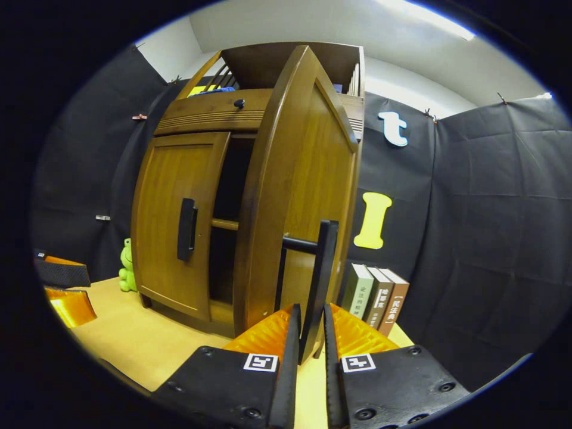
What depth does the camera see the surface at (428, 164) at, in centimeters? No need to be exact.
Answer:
89
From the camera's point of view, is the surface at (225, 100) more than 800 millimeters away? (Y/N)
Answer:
N
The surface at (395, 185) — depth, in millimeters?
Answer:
920
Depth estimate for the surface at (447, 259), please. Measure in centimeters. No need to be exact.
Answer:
68
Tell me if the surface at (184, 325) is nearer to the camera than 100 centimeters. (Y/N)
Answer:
Y
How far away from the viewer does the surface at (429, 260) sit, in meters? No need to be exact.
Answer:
0.81
